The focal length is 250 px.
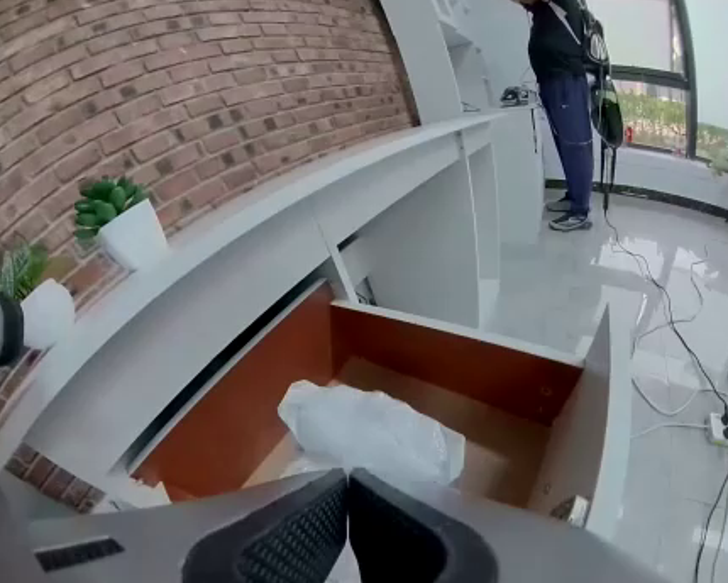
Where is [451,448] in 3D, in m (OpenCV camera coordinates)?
(0.046, 0.078, 0.111)

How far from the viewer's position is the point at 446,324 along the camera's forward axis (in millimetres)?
241

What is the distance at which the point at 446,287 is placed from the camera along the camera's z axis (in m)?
0.904

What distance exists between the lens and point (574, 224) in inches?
58.35

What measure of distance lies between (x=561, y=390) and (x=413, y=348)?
153 mm

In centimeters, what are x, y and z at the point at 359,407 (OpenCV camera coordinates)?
(-0.2, 5.7, 11.8)

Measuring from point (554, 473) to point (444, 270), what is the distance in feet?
2.535

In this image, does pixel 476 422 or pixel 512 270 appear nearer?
pixel 476 422

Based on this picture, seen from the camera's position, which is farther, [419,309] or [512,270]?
[512,270]

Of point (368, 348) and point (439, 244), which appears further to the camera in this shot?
point (439, 244)

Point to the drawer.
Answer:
(481,361)

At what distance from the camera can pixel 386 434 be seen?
0.109 metres

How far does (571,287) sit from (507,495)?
4.200 feet

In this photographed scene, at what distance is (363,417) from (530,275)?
4.592 ft

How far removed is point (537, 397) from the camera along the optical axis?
0.204m

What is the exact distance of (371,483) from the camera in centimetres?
7.7

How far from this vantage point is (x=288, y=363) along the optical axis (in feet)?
0.923

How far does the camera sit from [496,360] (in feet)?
0.702
